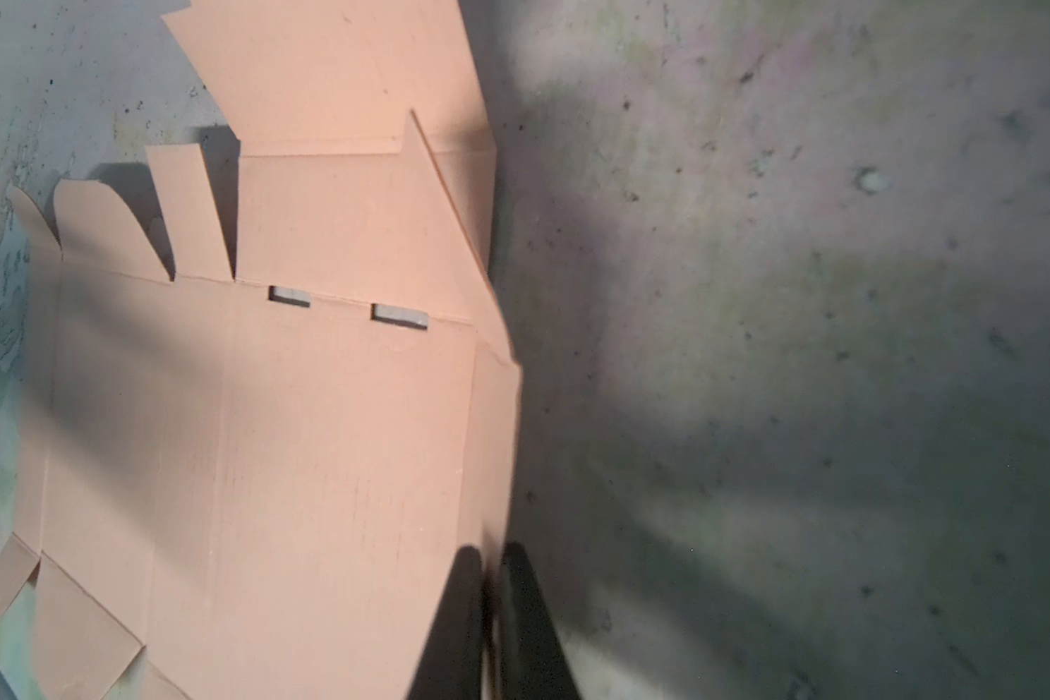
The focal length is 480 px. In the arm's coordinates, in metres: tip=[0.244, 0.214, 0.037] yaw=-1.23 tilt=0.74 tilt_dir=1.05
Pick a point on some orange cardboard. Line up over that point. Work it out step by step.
Orange cardboard: at (272, 407)
Going straight down, the gripper lands at: (531, 526)
Gap right in the picture ≈ -0.088 m
Gap up in the picture ≈ 0.021 m
Picture right, in the arm's axes = (cos(yaw), sin(yaw)) = (cos(-1.23), sin(-1.23)) = (0.334, -0.942)
Picture up, in the arm's axes = (-sin(yaw), cos(yaw)) = (0.942, 0.334)
Move = gap right × picture right + gap up × picture up = -0.088 × (0.334, -0.942) + 0.021 × (0.942, 0.334) = (-0.010, 0.090) m
Target = tip + move = (0.244, 0.214) + (-0.010, 0.090) = (0.234, 0.304) m
Distance to move = √((-0.010)² + 0.090²) = 0.091 m
Already lined up (within 0.02 m)? 0.091 ≥ 0.02, so no
